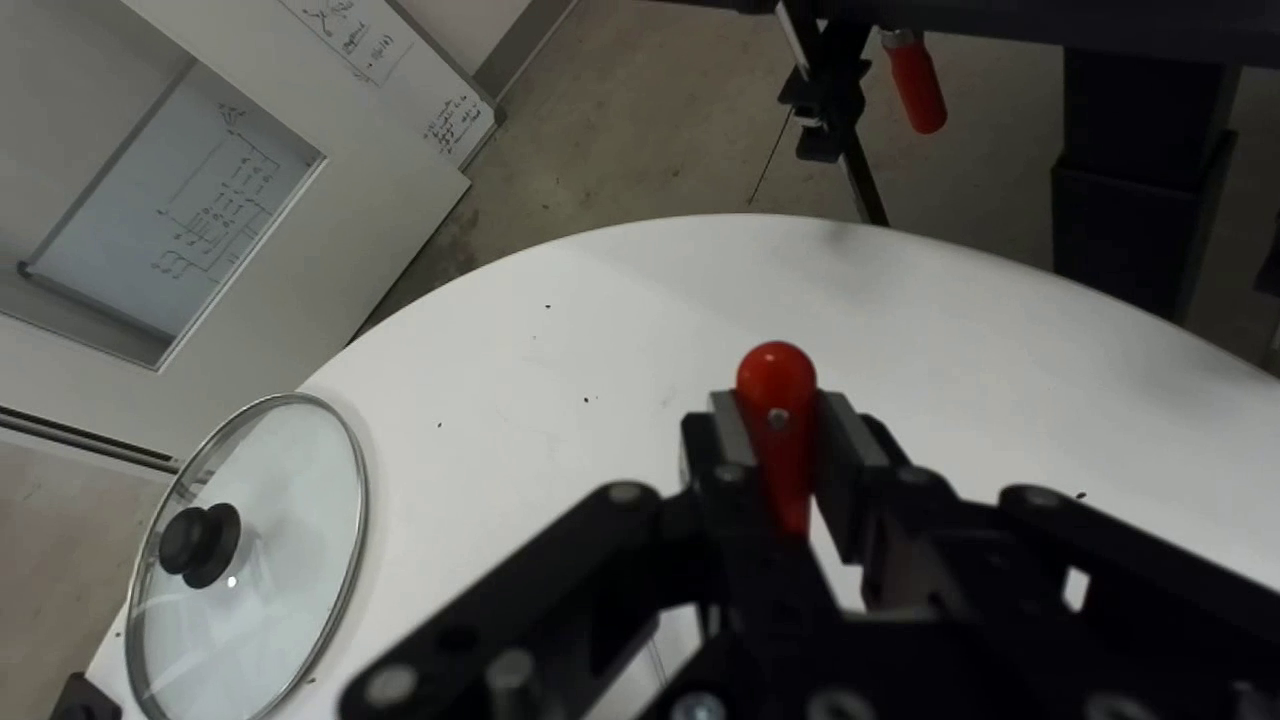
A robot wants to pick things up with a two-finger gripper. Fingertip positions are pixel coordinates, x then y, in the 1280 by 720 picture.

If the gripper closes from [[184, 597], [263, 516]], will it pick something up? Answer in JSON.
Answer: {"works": true}

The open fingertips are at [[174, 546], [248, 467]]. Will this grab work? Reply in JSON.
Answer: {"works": false, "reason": "slips"}

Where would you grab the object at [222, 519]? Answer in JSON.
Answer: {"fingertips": [[198, 606], [242, 492]]}

